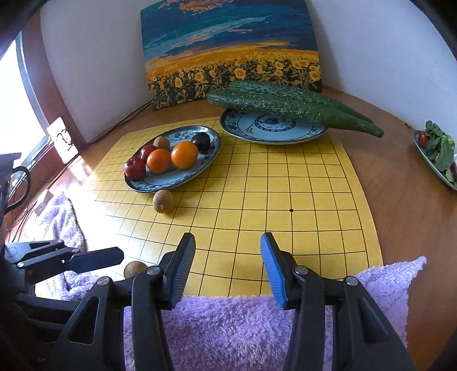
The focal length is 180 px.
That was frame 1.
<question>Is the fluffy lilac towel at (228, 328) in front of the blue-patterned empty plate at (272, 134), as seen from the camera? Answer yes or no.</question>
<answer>Yes</answer>
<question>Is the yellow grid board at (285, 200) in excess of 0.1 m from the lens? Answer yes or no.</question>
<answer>Yes</answer>
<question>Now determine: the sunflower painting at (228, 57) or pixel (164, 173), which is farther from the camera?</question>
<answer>The sunflower painting at (228, 57)</answer>
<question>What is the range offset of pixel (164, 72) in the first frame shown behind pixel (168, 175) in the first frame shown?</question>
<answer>About 0.175 m</answer>
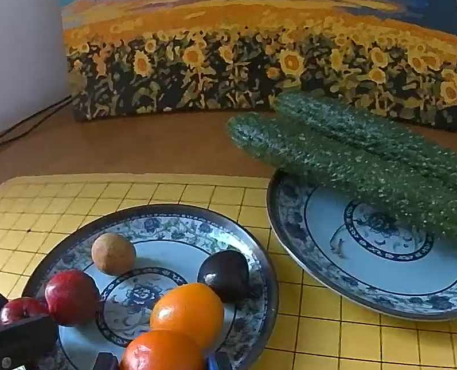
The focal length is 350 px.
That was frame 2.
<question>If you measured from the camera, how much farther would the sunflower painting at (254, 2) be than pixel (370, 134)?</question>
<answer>About 0.126 m</answer>
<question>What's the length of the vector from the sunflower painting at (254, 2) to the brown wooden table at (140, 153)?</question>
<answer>About 0.219 m</answer>
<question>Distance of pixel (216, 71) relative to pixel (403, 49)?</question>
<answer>About 0.222 m</answer>
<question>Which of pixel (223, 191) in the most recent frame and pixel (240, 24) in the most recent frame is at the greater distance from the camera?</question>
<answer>Pixel (240, 24) in the most recent frame</answer>
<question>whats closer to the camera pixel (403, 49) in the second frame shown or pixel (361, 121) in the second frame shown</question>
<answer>Pixel (361, 121) in the second frame shown</answer>
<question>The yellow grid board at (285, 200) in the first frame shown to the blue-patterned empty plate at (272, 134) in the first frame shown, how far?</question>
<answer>About 0.116 m</answer>
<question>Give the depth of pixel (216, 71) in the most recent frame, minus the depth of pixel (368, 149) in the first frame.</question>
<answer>0.200 m</answer>
